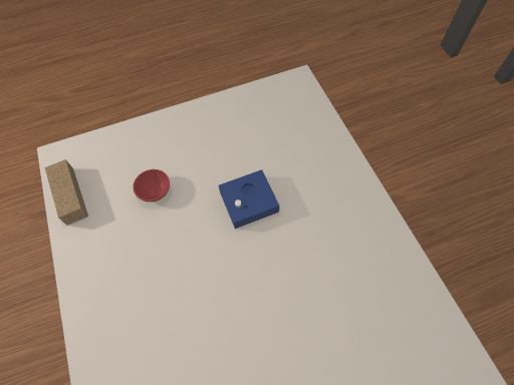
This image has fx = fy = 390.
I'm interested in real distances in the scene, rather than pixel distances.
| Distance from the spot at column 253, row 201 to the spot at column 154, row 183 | 29.8 centimeters |
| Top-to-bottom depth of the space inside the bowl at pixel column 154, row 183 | 3.5 centimeters |
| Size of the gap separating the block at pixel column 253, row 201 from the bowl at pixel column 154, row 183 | 13.5 centimeters |
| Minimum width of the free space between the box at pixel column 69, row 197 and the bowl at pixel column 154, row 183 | 13.9 centimeters |
